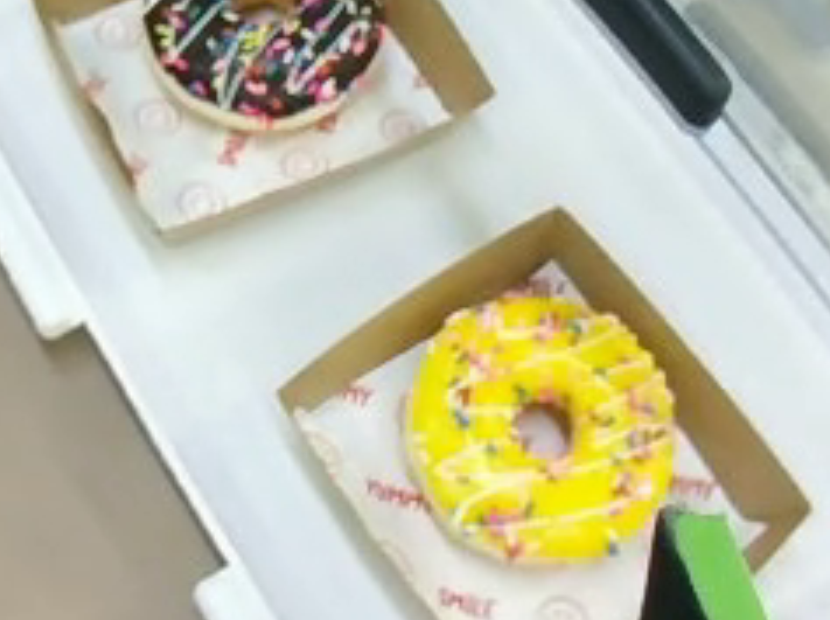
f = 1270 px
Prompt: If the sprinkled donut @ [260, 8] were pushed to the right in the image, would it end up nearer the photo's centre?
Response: yes

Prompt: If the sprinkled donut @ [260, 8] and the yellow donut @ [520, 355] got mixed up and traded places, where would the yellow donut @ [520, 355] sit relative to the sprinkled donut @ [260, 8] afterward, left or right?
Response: left

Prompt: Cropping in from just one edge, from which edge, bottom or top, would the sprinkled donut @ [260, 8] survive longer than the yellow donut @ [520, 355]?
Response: bottom

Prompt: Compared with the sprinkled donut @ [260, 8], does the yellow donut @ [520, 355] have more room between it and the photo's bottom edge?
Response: no

